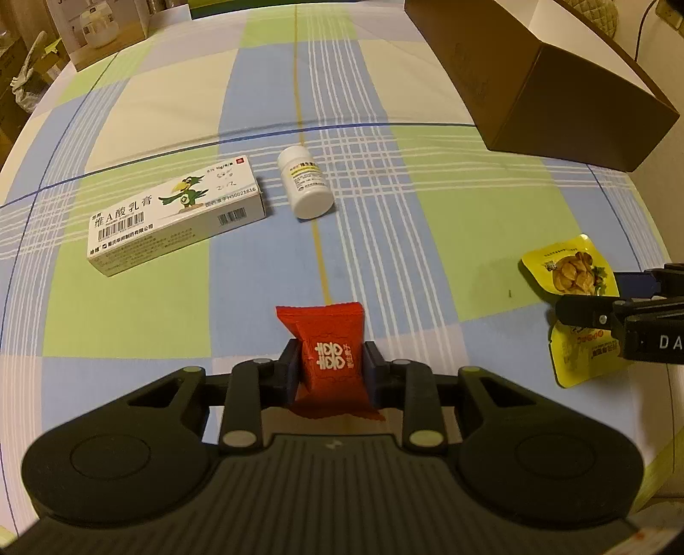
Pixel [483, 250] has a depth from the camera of 20.2 cm.
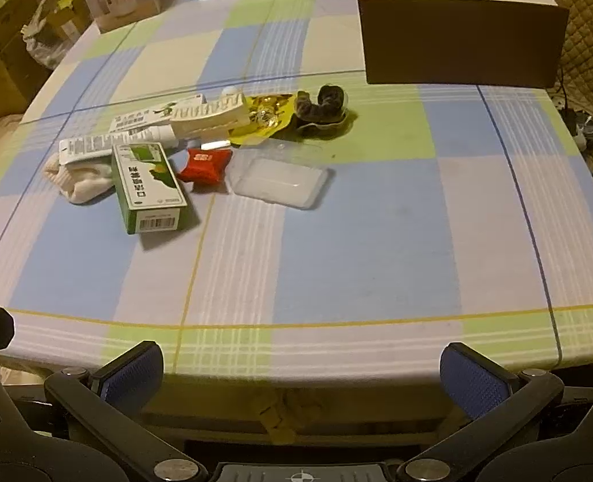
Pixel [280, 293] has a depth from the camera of 34.5 cm.
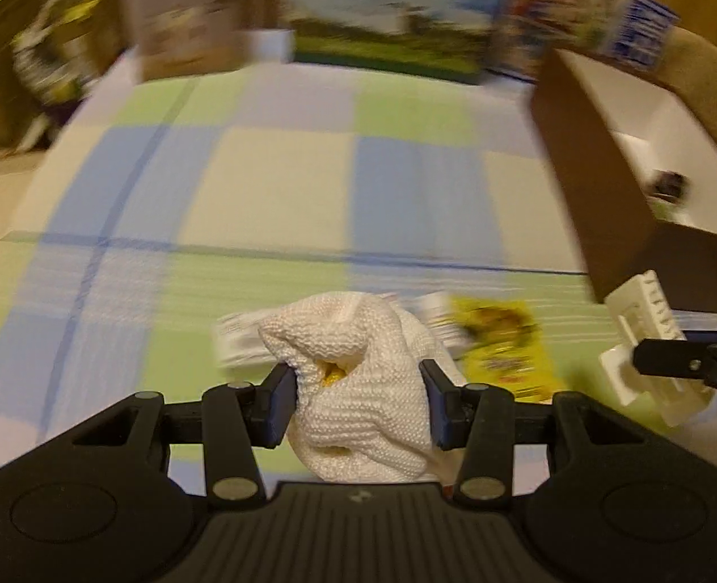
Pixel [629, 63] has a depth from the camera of 50.7 cm.
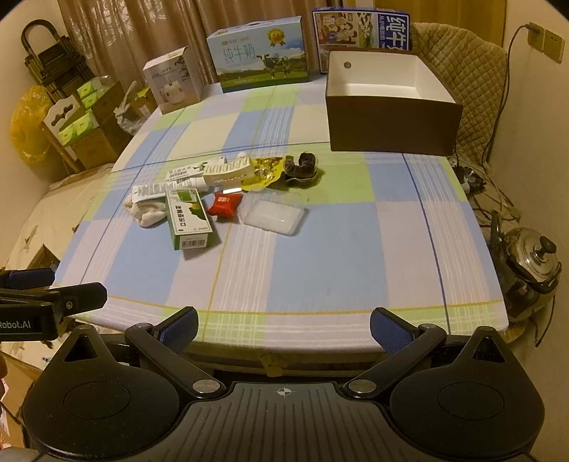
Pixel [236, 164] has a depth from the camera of 42.8 cm.
